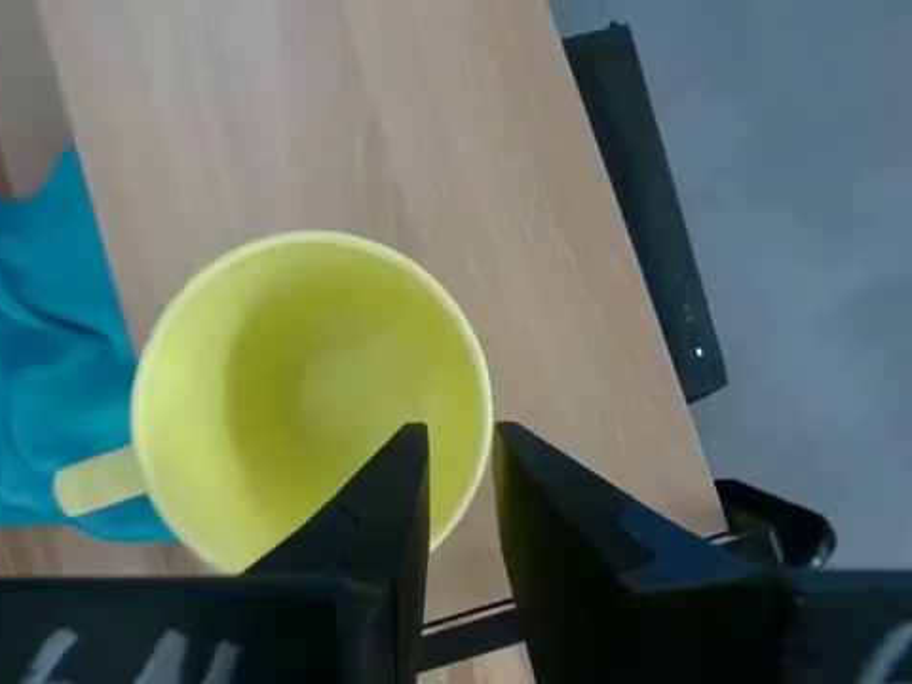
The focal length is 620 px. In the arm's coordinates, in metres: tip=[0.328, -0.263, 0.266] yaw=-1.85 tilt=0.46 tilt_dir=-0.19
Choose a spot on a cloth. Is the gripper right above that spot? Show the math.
Cloth: pixel (2, 358)
Spot straight below the gripper: (452, 423)
Gap right in the picture ~ -0.272 m
Gap up in the picture ~ 0.035 m
Picture right, in the arm's axes = (cos(yaw), sin(yaw)) = (cos(-1.85), sin(-1.85)) = (-0.276, -0.961)
Picture up, in the arm's axes = (-sin(yaw), cos(yaw)) = (0.961, -0.276)
Move = gap right * picture right + gap up * picture up = -0.272 * (-0.276, -0.961) + 0.035 * (0.961, -0.276) = (0.109, 0.252) m
Goal = tip + move = (0.328, -0.263) + (0.109, 0.252) = (0.437, -0.011) m
Distance to move = sqrt(0.109**2 + 0.252**2) = 0.275 m
Lined up (within 0.02 m)? 0.275 >= 0.02, so no
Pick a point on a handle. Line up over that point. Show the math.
Handle: pixel (99, 481)
Spot straight below the gripper: (452, 423)
Gap right in the picture ~ -0.094 m
Gap up in the picture ~ -0.012 m
Picture right, in the arm's axes = (cos(yaw), sin(yaw)) = (cos(-1.85), sin(-1.85)) = (-0.276, -0.961)
Picture up, in the arm's axes = (-sin(yaw), cos(yaw)) = (0.961, -0.276)
Move = gap right * picture right + gap up * picture up = -0.094 * (-0.276, -0.961) + (-0.012) * (0.961, -0.276) = (0.014, 0.094) m
Goal = tip + move = (0.328, -0.263) + (0.014, 0.094) = (0.342, -0.169) m
Distance to move = sqrt(0.014**2 + 0.094**2) = 0.095 m
Already lined up (within 0.02 m)? 0.095 >= 0.02, so no
